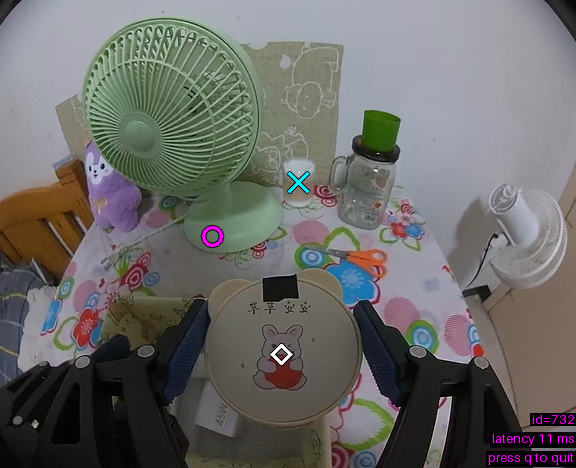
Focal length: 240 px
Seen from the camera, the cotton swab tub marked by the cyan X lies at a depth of 0.393 m.
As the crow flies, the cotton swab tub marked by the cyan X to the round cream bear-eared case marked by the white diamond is 0.328 m.
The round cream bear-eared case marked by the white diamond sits 0.097 m from the camera.
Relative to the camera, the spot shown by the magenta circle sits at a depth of 0.359 m.
